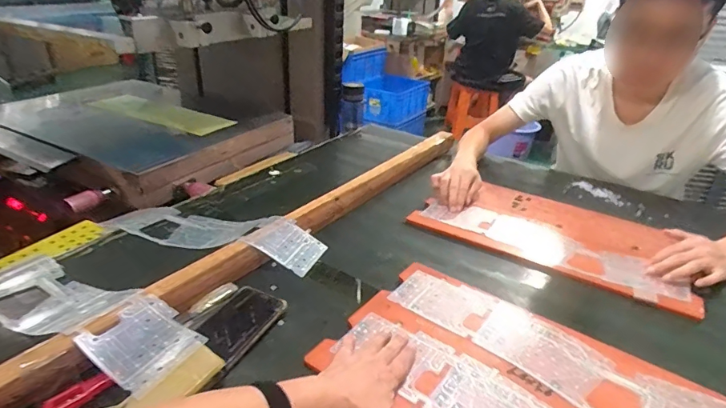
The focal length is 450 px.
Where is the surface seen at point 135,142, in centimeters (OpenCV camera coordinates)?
(-60.3, -16.3, 119.1)

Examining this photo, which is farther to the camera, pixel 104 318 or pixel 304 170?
pixel 304 170

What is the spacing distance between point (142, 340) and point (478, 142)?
2.822ft

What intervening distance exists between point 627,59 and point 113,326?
3.302 ft

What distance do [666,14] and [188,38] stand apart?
2.992 ft

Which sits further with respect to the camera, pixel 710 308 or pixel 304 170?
pixel 304 170

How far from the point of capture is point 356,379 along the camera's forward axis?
461 mm

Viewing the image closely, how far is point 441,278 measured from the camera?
68.4cm

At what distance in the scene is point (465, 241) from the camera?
809mm

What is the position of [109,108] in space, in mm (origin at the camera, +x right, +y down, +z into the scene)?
(-733, -277, 1298)

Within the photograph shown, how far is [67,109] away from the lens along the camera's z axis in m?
1.241

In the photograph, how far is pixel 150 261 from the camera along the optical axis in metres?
0.722

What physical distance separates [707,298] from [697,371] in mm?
149

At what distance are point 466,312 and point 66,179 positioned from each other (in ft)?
3.116

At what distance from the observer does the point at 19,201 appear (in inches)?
44.45

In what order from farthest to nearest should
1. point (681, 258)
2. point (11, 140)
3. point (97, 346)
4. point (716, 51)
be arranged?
point (716, 51)
point (11, 140)
point (681, 258)
point (97, 346)

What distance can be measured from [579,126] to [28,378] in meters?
1.139

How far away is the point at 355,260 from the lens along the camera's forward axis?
74.0 centimetres

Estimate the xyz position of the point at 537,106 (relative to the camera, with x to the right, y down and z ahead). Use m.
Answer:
(0.433, -0.244, 1.116)

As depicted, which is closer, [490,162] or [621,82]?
[621,82]

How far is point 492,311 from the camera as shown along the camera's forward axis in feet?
2.036

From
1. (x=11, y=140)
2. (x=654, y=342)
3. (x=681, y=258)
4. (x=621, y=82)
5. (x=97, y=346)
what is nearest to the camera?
(x=97, y=346)

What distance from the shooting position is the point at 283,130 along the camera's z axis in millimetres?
1235
